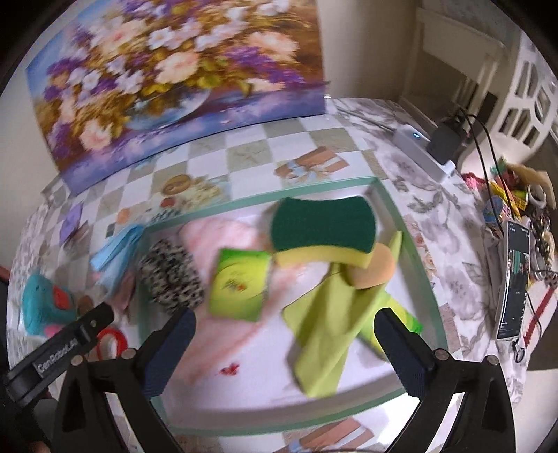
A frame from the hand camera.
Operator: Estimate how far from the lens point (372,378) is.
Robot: 16.7 cm
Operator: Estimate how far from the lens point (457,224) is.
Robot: 23.4 cm
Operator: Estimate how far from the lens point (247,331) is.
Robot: 17.8 cm
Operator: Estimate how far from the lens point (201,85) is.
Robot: 25.8 cm
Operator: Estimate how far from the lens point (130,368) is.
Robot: 5.4 cm
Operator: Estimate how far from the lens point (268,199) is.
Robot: 23.5 cm
